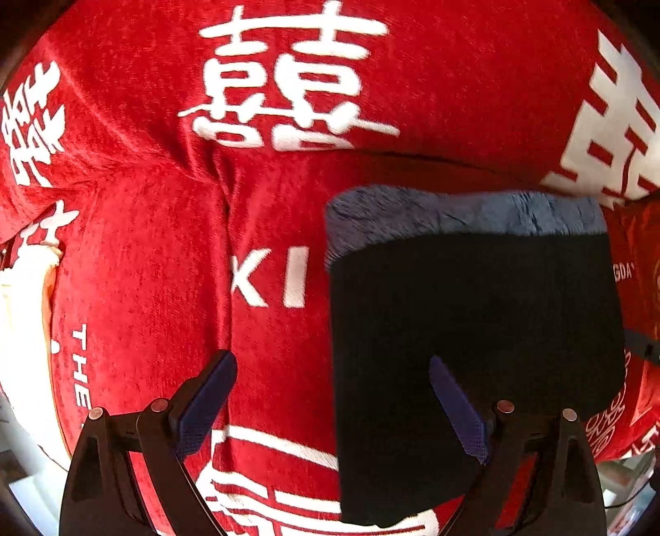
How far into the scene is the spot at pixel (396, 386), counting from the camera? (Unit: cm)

That's 11.1 cm.

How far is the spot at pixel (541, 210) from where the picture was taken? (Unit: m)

0.135 m, roughly.

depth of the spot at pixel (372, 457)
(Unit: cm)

The spot at pixel (372, 457) sits about 10.5 cm away.

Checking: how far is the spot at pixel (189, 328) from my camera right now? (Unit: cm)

The depth is 19.3 cm.

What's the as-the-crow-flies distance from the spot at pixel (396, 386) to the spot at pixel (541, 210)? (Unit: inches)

Close to 6.3 in.

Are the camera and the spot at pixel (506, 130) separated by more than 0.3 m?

No

